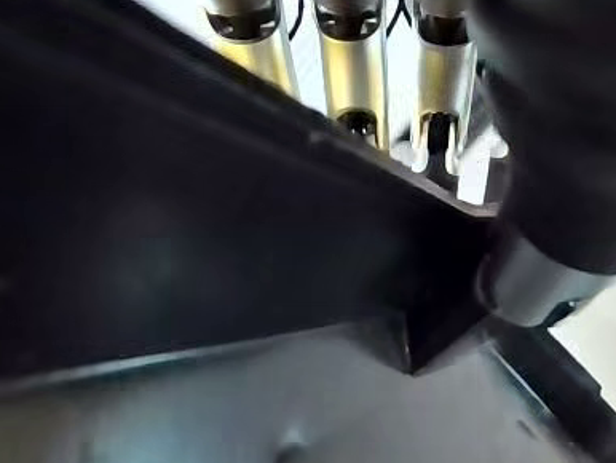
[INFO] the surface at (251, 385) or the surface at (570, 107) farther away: the surface at (251, 385)
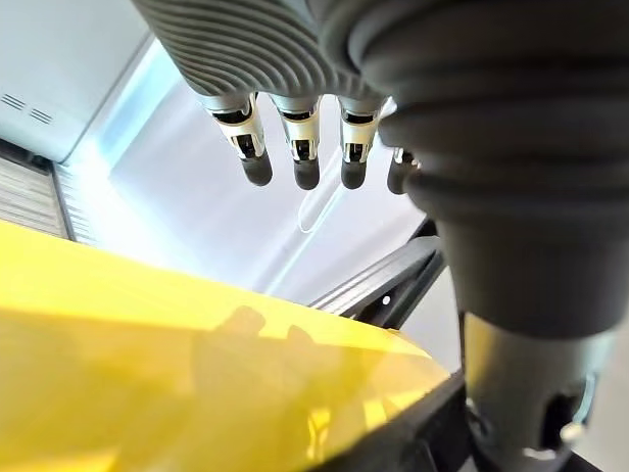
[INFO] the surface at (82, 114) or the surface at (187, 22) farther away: the surface at (82, 114)
